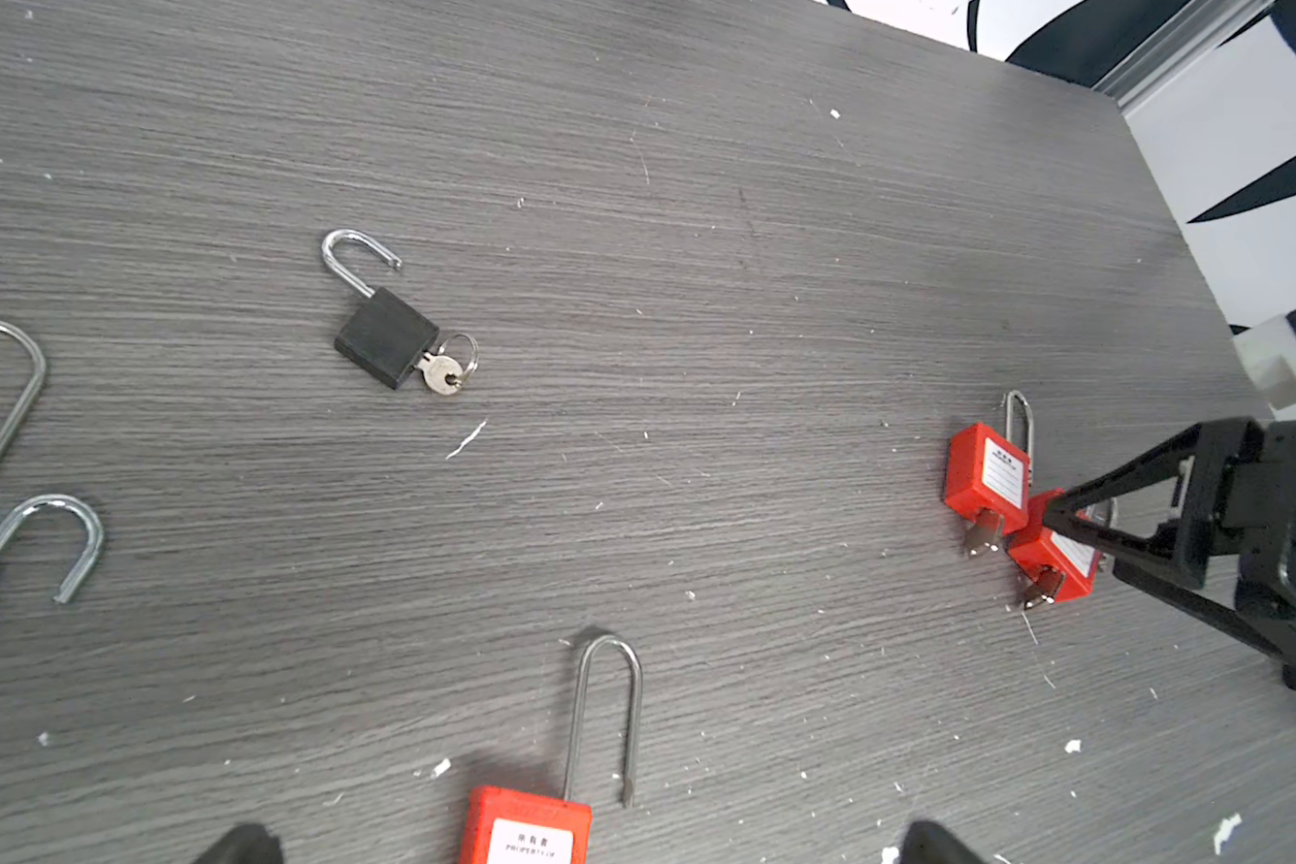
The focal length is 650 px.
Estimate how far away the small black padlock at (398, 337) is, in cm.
26.0
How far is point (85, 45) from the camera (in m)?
0.265
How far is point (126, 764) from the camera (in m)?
0.194
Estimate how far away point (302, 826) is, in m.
0.205
